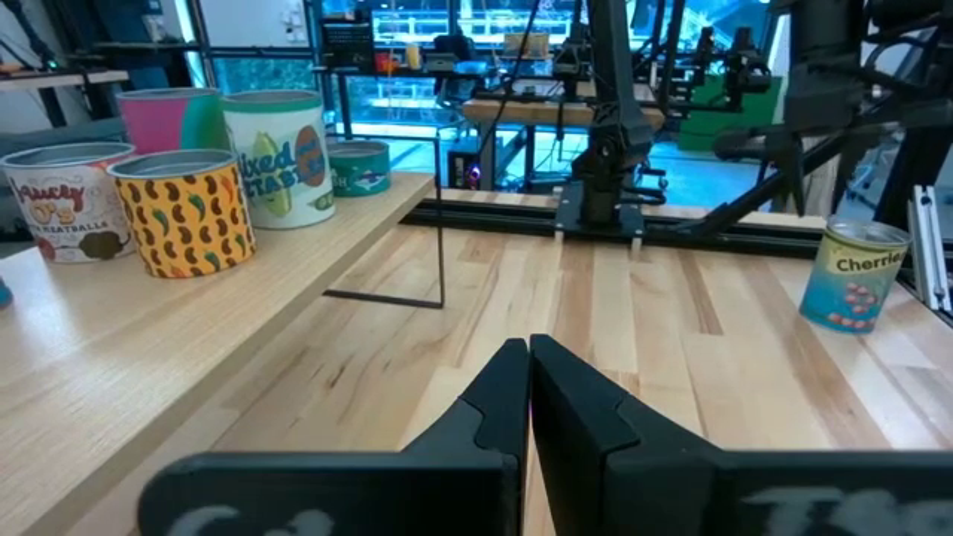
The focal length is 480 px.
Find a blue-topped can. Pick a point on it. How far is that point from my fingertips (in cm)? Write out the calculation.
Where the fingertips would meet: pixel (526, 357), depth ~ 11.0 cm
Blue-topped can: pixel (861, 252), depth ~ 44.4 cm
Forward = object depth - fingertip depth = 44.4 - 11.0 = 33.4 cm
Right of the fingertips ~ 34.4 cm
Down from the fingertips ~ -3.8 cm
Straight-line distance = sqrt(forward**2 + right**2 + down**2) = sqrt(33.4**2 + 34.4**2 + (-3.8)**2) = 48.1 cm
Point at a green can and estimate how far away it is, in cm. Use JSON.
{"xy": [359, 158], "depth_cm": 38.4}
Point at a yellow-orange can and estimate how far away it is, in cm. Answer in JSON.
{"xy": [176, 185], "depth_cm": 24.4}
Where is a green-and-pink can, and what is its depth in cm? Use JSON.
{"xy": [173, 116], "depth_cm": 31.3}
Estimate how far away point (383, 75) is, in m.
3.534
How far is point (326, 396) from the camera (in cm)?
39.4
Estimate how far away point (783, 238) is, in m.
0.651
